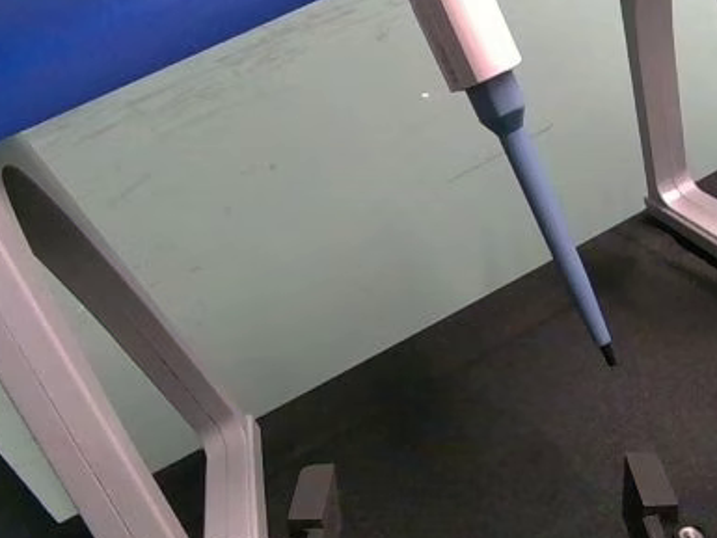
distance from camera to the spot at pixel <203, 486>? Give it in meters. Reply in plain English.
The z-distance from the camera to the spot at pixel <203, 486> is 0.405 meters.
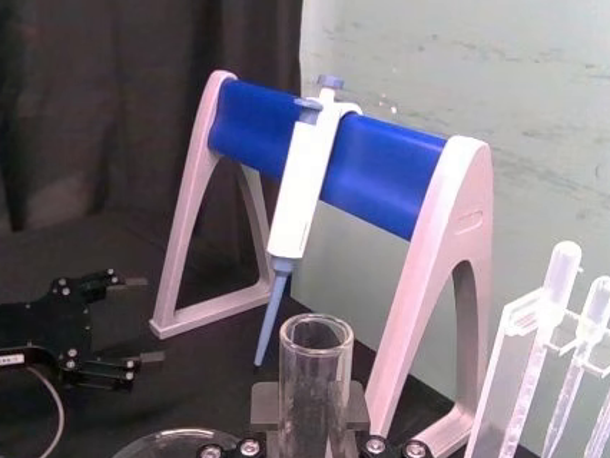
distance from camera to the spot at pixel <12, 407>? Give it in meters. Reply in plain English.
The z-distance from the camera to the spot at pixel <12, 407> is 0.492 meters.
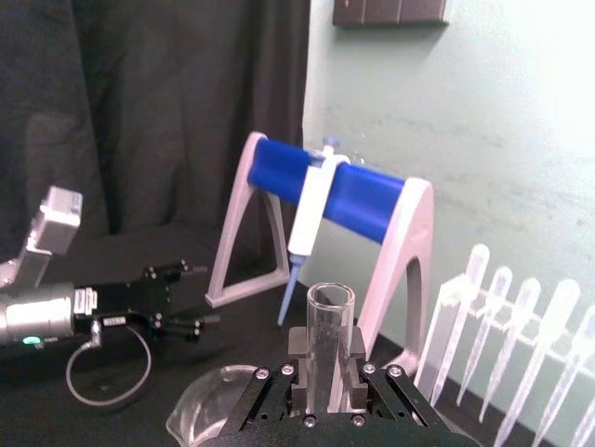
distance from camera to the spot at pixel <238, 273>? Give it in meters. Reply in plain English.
The z-distance from the camera to the spot at pixel <238, 273> is 0.710 meters.
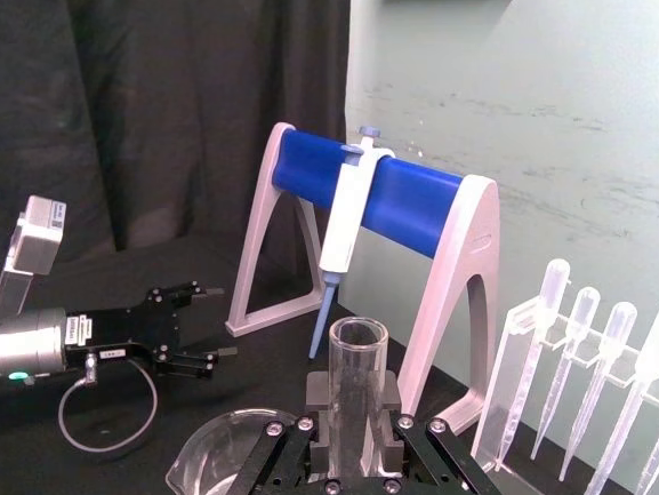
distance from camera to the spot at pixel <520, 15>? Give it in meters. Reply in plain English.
The z-distance from the camera to the spot at pixel <520, 15> is 0.663 meters.
